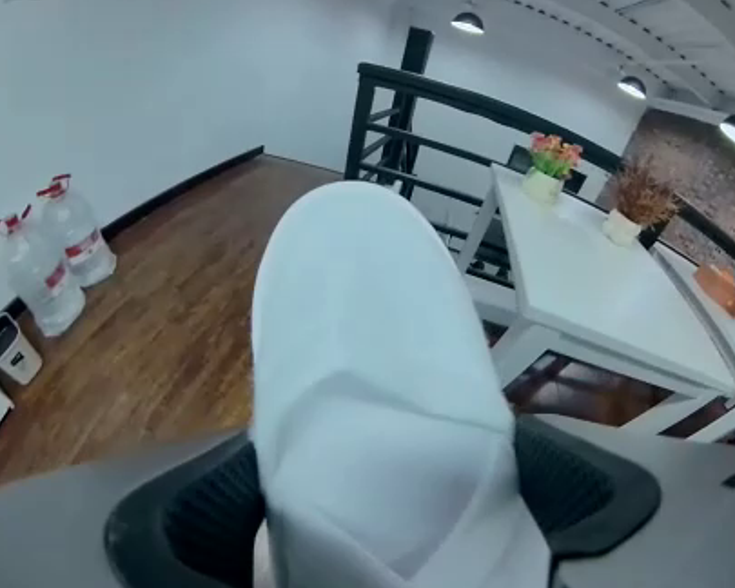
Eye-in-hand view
Operator: I'd like the distance from the camera to the surface at (572, 347). Give it in metres. No need to be exact. Leave out the unit.
Robot: 0.4
Operator: Is the surface at (347, 44) further back in the scene than the surface at (628, 222)? Yes or no?
Robot: yes
Operator: From this vantage point, how far off is the surface at (254, 198) in metres? No need to be exact. Leave out the unit.
Robot: 2.0
Operator: How far off is the surface at (195, 129) from whoever took this picture in metres? No need to be exact. Leave out the unit.
Robot: 1.7
Operator: The surface at (205, 356) or the surface at (474, 48), farther from camera?
Robot: surface at (474, 48)
Operator: What is the Euclidean distance between the surface at (254, 198) and the surface at (347, 44) in metres? No need to be exact. Leave out the unit.
Robot: 2.8
